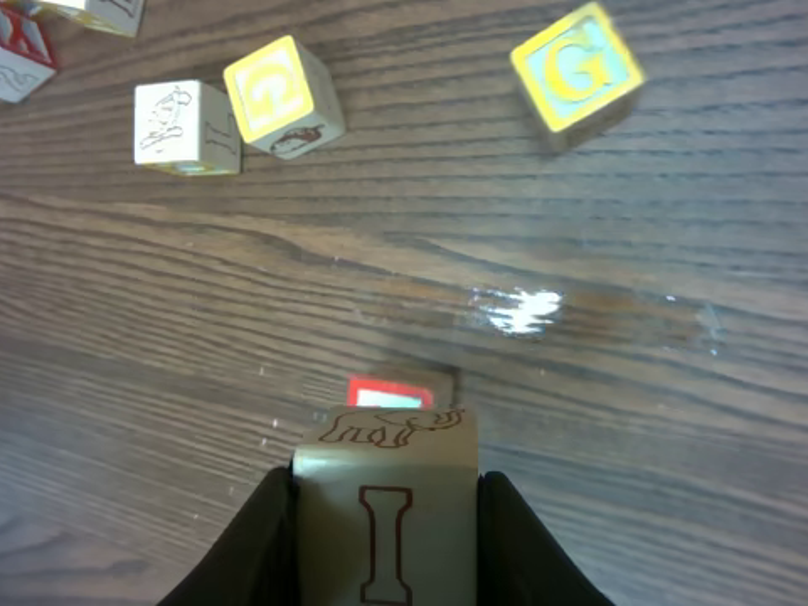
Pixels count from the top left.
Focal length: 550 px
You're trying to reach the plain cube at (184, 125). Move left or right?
For alignment with the plain cube at (184, 125), the direction of travel is left.
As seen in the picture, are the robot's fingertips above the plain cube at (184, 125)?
No.
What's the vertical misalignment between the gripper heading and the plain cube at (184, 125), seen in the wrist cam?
In the gripper frame, the vertical correction needed to align with the plain cube at (184, 125) is 4.6 cm up.
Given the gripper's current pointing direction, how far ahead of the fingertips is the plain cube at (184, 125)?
The gripper's remaining advance to be level with the plain cube at (184, 125) is 14.2 cm.
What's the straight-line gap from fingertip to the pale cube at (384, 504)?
From the end effector fingertips to the pale cube at (384, 504) it is 1.3 cm.
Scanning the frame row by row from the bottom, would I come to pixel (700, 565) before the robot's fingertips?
Yes.
